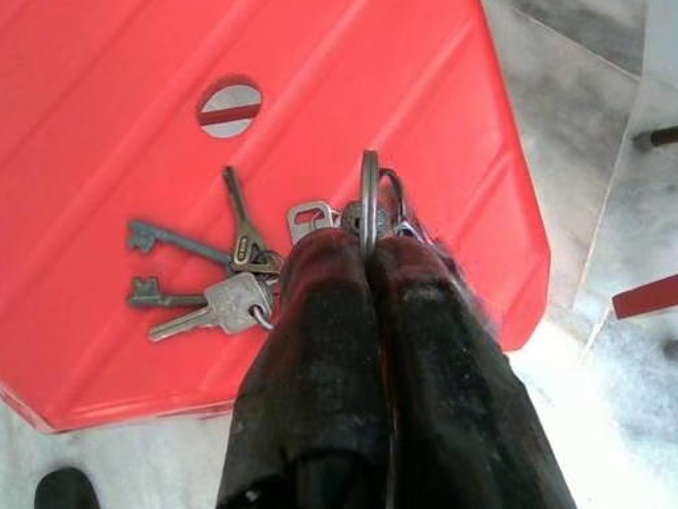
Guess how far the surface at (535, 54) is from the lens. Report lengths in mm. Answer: approx. 732 mm
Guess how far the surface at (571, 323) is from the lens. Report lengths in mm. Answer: approx. 669 mm
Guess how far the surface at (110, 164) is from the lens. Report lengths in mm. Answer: approx. 245 mm
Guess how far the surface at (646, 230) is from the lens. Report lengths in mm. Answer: approx. 687 mm
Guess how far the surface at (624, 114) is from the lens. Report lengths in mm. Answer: approx. 717 mm
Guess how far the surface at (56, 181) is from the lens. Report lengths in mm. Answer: approx. 244 mm
